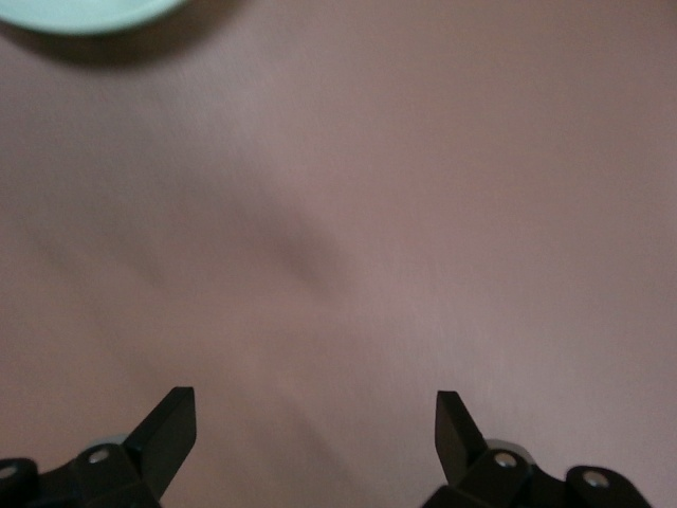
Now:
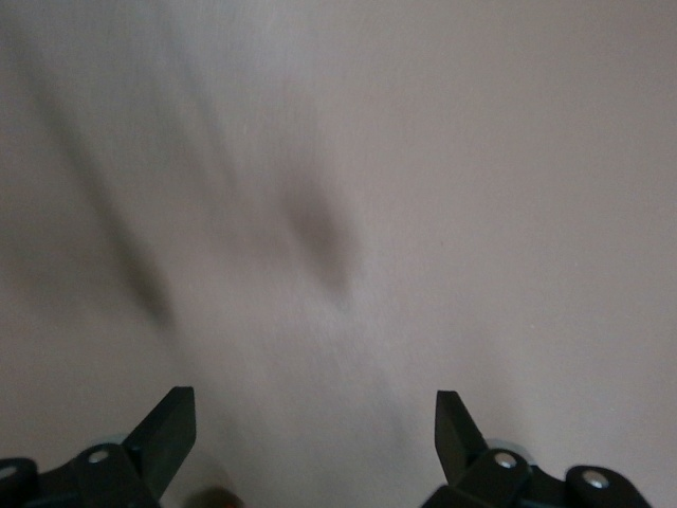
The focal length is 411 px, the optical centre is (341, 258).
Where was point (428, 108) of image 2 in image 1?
hidden
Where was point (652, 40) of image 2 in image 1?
[622, 309]
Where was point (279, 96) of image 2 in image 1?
[358, 478]
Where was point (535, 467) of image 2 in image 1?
on the gripper
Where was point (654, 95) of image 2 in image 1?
[646, 343]
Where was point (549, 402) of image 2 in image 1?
out of view
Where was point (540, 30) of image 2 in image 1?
[526, 348]
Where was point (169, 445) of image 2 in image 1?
on the gripper
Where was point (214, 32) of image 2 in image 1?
[304, 460]
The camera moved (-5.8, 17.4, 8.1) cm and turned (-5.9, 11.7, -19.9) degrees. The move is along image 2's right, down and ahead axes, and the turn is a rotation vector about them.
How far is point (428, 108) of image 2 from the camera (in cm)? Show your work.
Same point in image 1: hidden, so can't triangulate
Estimated depth ≈ 20.3 cm
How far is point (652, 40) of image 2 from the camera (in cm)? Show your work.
Same point in image 1: (622, 309)
Lens distortion: small
Without the rotation = (622, 309) rotated by (5.9, -11.7, 19.9) degrees = (488, 332)
Parallax in y = 332 - 40 = 292 px
Pixels from centre = 332 - 258 = 74 px
Depth = (focal length · move down - pixels from centre · move ahead) / parallax = (411 · 17.4 - 74 · 8.1) / 292 = (7151.4 - 599.4) / 292 = 6552 / 292 = 22.4 cm
